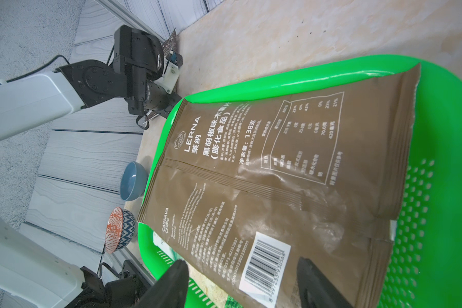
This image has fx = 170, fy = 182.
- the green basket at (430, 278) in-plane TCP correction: 10.6 cm to the right and 1.0 cm down
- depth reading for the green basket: 9.8 cm
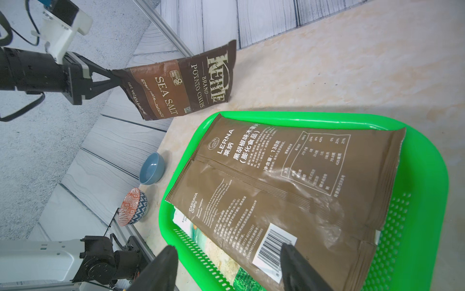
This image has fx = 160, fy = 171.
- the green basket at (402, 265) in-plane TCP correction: 14.1 cm to the right and 4.6 cm down
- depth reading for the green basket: 13.2 cm
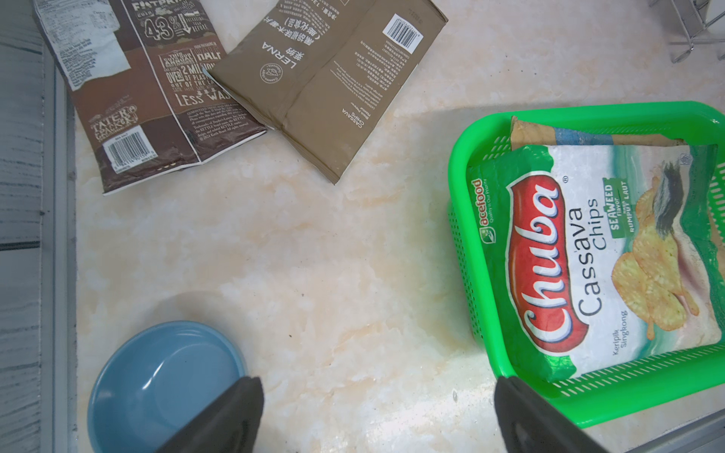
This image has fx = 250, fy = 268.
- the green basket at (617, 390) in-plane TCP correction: 21.5 cm to the right and 12.2 cm down
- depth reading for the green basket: 21.9 cm
